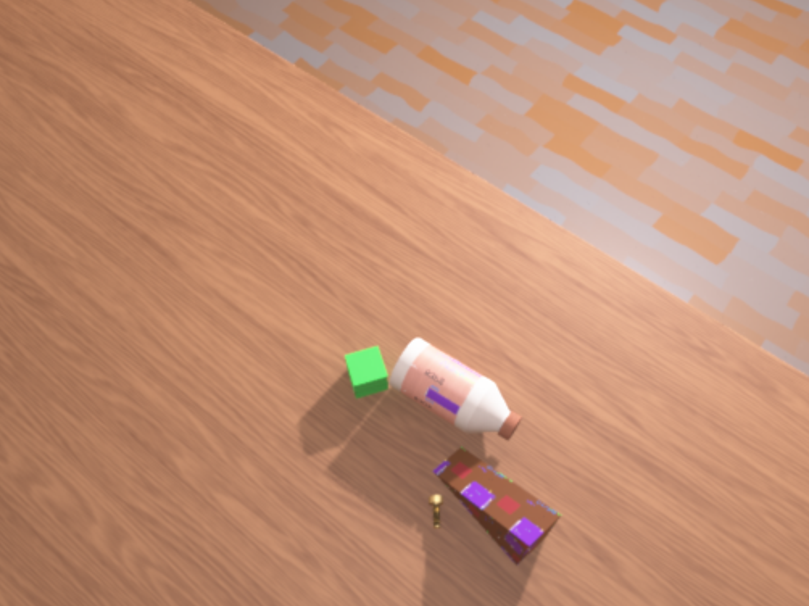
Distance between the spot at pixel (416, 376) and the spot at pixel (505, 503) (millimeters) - 163 mm
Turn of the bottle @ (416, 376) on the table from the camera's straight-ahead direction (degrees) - 56°
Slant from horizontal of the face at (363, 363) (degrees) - 0°
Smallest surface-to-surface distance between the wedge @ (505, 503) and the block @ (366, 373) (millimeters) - 104 mm
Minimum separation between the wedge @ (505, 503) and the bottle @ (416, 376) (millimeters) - 18 mm
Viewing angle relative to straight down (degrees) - 29°
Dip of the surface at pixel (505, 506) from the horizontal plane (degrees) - 37°
